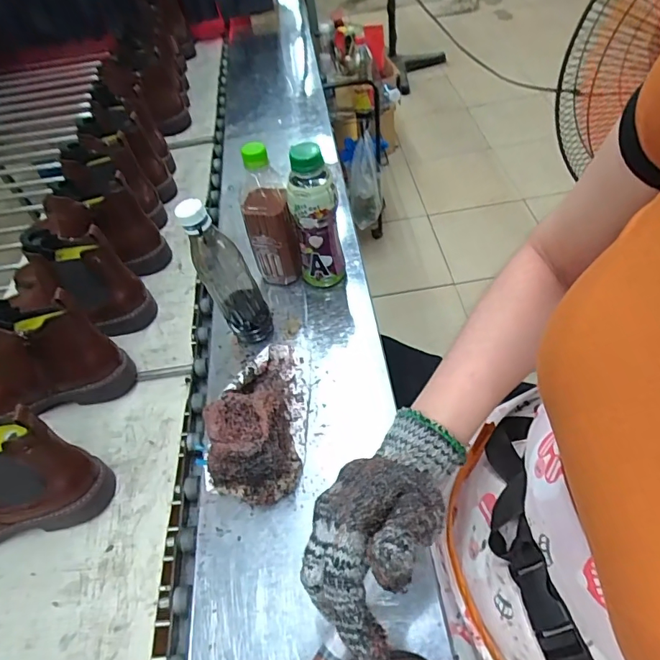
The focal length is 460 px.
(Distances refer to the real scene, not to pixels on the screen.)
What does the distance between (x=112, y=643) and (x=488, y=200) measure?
1824mm

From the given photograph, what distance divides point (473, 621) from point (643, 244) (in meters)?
0.286

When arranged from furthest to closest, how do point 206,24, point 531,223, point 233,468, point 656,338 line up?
point 531,223 > point 206,24 > point 233,468 > point 656,338

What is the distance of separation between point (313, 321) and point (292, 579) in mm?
319

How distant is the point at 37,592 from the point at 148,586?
0.121 meters

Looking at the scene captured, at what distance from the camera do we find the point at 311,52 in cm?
117.9

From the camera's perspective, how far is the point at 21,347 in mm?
529

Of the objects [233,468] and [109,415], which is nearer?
[233,468]

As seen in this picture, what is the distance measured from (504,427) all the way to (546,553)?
0.113m

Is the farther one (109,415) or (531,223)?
(531,223)

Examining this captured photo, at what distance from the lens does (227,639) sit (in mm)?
411

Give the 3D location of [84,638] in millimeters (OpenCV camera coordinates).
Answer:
(-240, 301, 447)

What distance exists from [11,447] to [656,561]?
1.649ft

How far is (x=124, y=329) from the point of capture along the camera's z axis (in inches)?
27.08

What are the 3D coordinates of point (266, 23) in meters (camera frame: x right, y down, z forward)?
(-0.198, -0.954, 1.422)

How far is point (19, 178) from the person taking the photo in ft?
3.458

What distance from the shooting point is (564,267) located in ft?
1.153

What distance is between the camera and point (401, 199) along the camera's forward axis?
6.111 feet

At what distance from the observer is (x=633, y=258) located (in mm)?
217

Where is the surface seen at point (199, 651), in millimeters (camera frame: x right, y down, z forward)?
(-116, 286, 407)

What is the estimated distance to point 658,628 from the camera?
0.532 feet

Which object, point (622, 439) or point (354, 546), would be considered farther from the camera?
point (354, 546)

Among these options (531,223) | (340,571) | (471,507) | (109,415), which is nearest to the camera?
(340,571)
